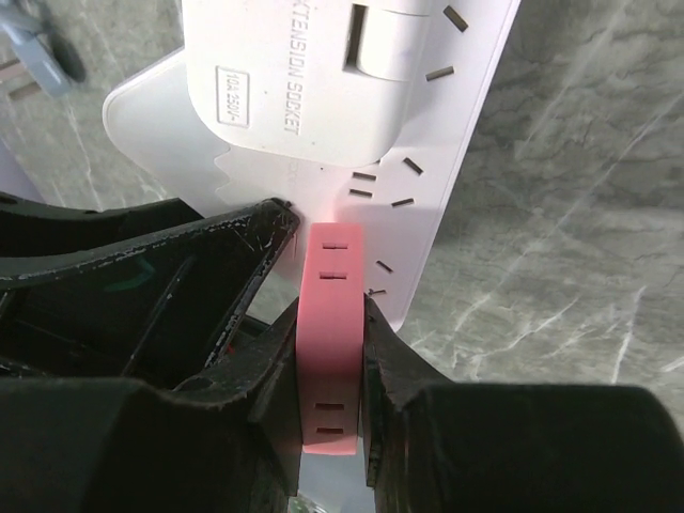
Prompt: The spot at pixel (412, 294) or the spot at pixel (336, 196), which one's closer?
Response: The spot at pixel (336, 196)

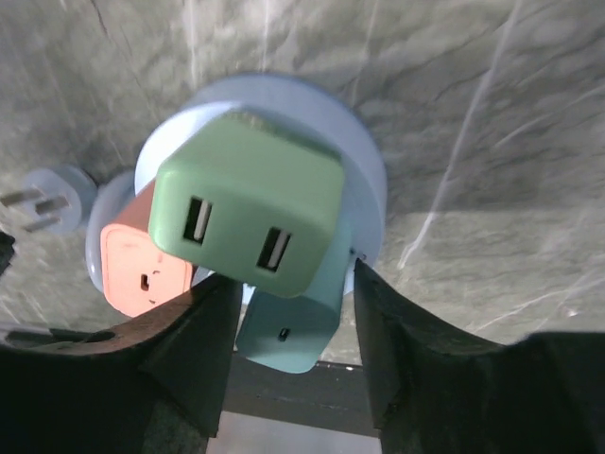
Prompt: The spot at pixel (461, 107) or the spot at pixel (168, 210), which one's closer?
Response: The spot at pixel (168, 210)

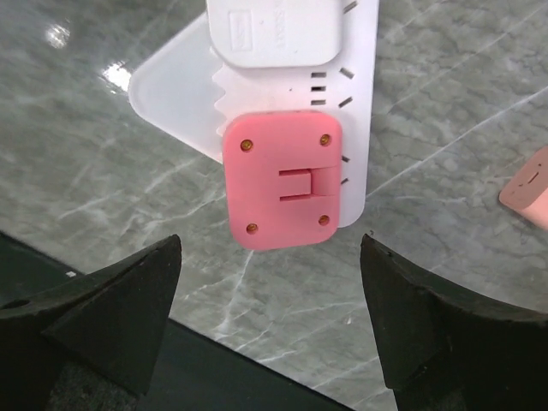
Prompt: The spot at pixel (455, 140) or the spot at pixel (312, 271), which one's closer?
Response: The spot at pixel (455, 140)

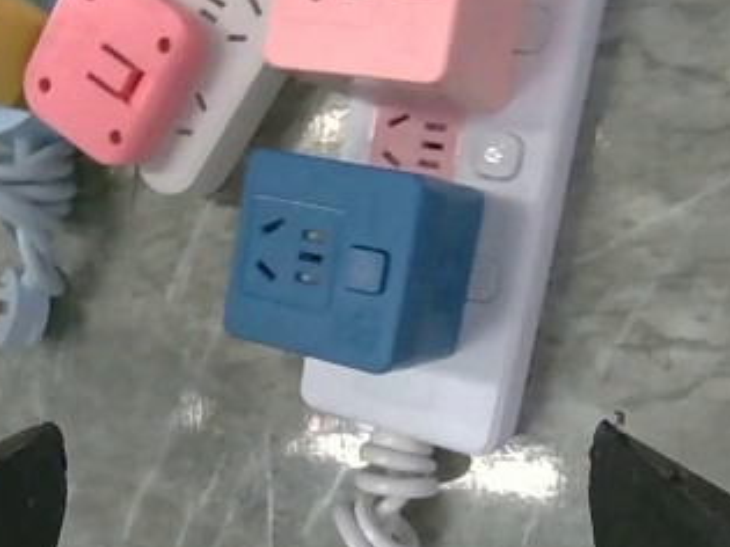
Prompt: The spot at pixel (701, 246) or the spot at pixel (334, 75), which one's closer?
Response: The spot at pixel (334, 75)

